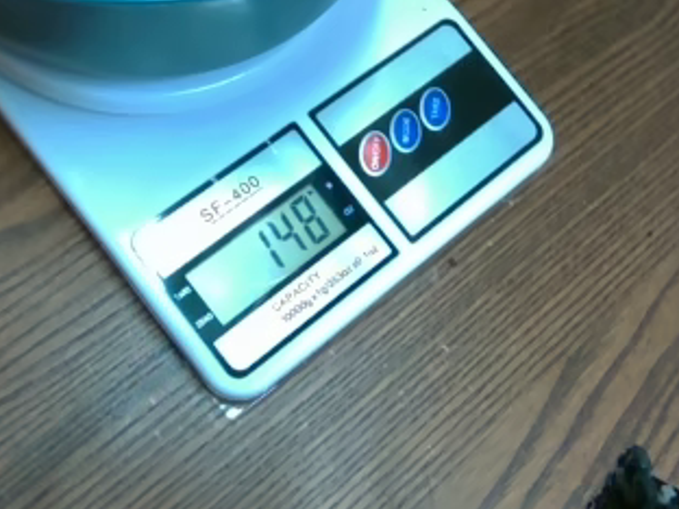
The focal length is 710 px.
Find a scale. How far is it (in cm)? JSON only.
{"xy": [270, 181], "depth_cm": 22.9}
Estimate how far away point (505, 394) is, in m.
0.234
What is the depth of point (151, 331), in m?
0.230
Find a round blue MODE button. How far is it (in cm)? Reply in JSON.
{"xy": [434, 98], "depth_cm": 24.6}
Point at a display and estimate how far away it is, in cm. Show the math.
Location: (275, 246)
Edge pixels: (204, 299), (327, 206)
Span in pixels = sqrt((327 - 204)**2 + (299 - 206)**2) = 154 px
Physical span ~ 5.0 cm
Distance = focal length * physical span / span in pixels = 710 * 5.0 / 154 = 23.1 cm
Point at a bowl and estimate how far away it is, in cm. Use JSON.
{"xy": [109, 35], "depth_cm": 16.9}
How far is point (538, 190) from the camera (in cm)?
26.0
